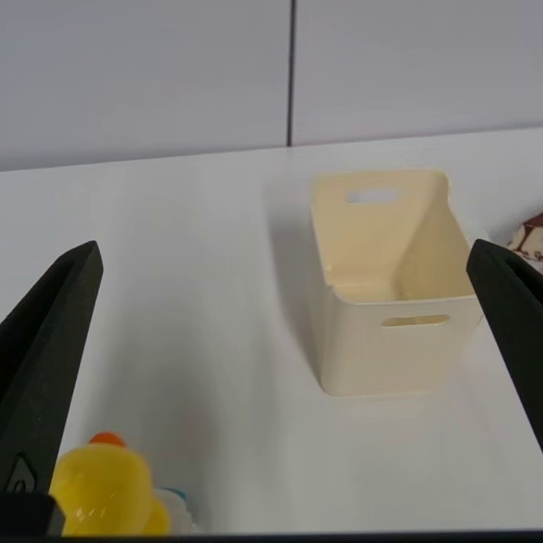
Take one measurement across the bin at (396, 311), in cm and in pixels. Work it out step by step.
Actual span ~ 16.0 cm
Edge pixels: (388, 171), (400, 391)
Span in the image = sqrt((400 - 388)**2 + (391 - 171)**2) = 220 px
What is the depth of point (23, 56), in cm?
47.9
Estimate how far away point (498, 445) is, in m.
0.338
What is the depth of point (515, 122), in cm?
59.3
